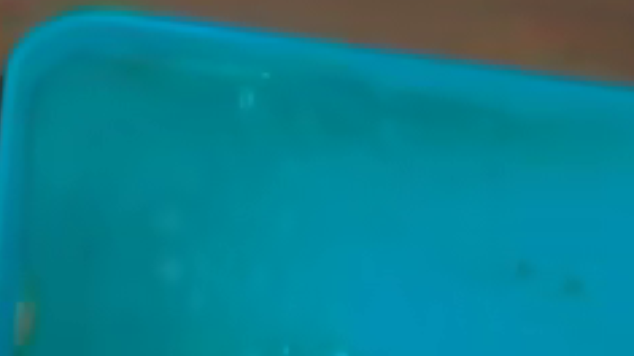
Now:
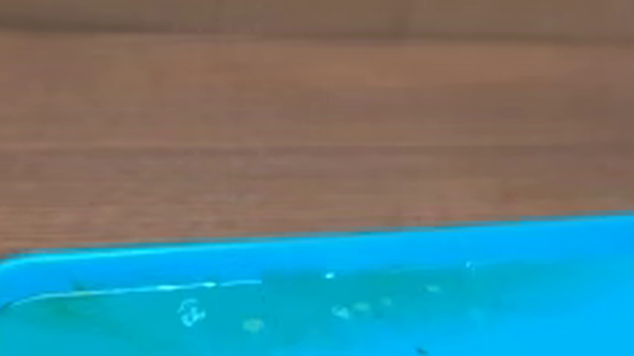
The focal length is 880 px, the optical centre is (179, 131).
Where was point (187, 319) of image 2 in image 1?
[242, 101]
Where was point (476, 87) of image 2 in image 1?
out of view
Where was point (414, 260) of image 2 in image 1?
[463, 93]
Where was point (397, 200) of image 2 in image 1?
[461, 33]
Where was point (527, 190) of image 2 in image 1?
[588, 50]
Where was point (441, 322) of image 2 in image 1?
[474, 156]
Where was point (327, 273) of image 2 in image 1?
[379, 88]
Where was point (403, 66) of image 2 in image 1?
out of view
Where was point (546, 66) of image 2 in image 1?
out of view
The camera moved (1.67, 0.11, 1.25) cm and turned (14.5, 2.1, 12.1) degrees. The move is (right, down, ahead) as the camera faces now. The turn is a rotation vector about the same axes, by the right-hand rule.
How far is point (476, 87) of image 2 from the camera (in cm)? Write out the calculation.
Match in image 1: out of view, so can't triangulate
Depth ≈ 60.3 cm
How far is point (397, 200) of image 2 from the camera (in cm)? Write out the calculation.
Match in image 1: (461, 33)
Lens distortion: small
Without the rotation = (461, 33) rotated by (-14.5, -2.1, -12.1) degrees = (422, 202)
Disparity in x = 422 − 397 = 25 px
Pixels from centre = 422 − 179 = 243 px
Depth = (focal length × move right − pixels from centre × move ahead) / disparity = (880 × 1.67 − 243 × 1.25) / 25 = (1469.6 − 303.75) / 25 = 1165.85 / 25 = 46.6 cm
